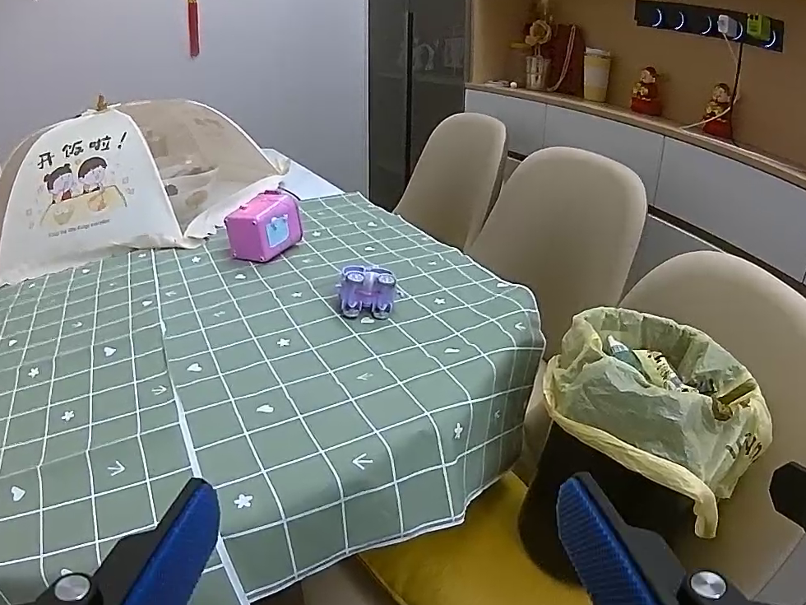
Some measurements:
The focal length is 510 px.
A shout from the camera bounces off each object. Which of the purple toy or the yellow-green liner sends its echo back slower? the purple toy
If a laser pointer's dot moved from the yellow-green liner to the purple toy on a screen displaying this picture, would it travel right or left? left
